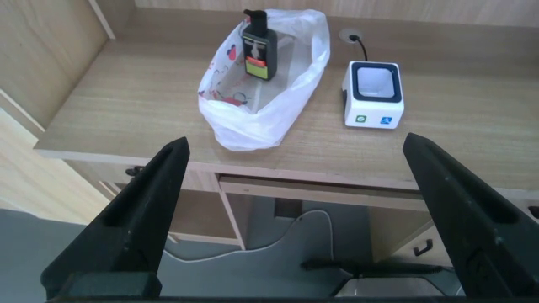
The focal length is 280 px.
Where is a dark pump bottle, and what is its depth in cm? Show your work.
Position in the image: (258, 37)
Edge pixels: (242, 44), (276, 44)
Apparent size = 276 - 242 = 34 px
Actual size ≈ 6.6 cm
Distance = focal length × actual size / apparent size = 280 × 6.6 / 34 = 54.4 cm
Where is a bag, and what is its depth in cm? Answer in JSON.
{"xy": [268, 110], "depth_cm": 42.9}
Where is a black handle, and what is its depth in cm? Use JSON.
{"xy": [418, 252], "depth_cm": 82.5}
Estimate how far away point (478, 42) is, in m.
0.677
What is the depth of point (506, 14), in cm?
69.0
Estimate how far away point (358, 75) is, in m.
0.518
